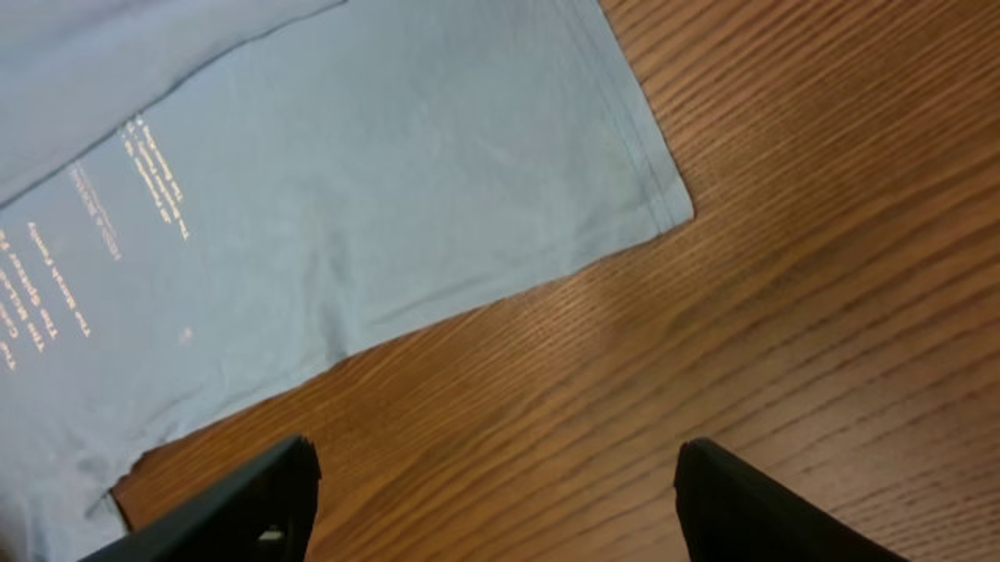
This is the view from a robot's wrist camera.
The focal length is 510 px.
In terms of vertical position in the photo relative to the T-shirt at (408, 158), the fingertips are further down.
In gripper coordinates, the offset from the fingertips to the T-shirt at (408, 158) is 44 mm to the left, 22 mm up and 178 mm forward.
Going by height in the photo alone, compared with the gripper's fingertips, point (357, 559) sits lower.
